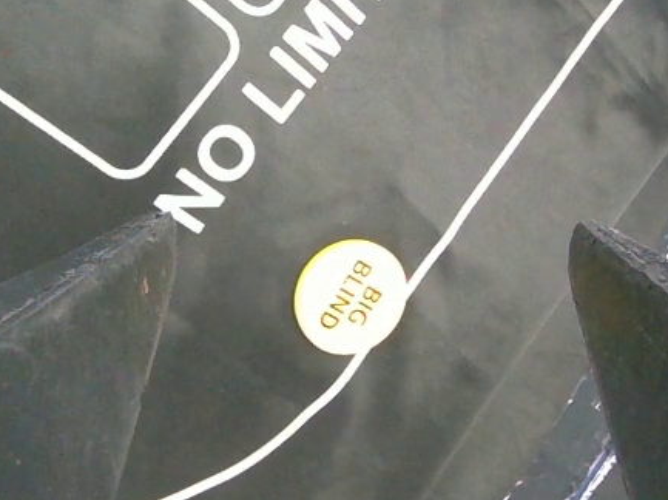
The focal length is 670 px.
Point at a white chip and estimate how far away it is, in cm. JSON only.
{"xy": [352, 290], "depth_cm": 28.8}
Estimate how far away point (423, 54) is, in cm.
28.9
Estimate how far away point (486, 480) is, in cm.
33.7
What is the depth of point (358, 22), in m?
0.28
